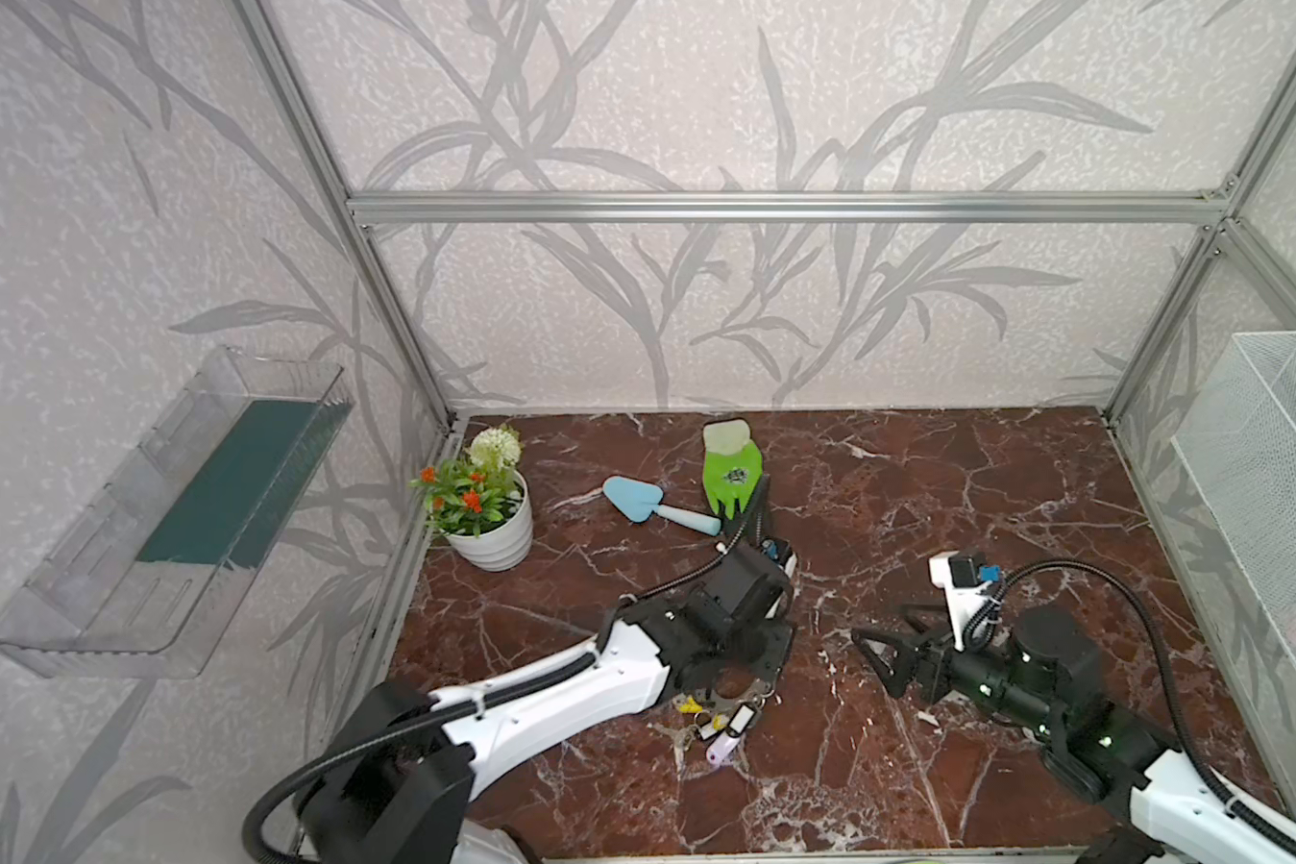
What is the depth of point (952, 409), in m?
1.25
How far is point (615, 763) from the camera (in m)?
0.86
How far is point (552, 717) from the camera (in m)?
0.49
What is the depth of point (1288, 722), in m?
0.89
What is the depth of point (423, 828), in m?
0.41
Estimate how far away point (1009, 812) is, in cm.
82.5
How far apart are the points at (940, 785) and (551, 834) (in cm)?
45.6
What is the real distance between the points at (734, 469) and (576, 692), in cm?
64.9
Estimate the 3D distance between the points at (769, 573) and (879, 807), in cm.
37.0
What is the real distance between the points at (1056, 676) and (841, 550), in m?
0.48
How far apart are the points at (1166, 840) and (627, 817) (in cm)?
55.1
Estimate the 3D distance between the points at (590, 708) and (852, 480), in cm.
70.5
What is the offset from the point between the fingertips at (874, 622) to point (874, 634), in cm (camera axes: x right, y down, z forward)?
-1.0, 0.0, -6.0
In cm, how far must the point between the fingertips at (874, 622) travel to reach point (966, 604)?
11.4
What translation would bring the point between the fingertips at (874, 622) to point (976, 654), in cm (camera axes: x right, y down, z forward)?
8.3, 1.3, -8.5
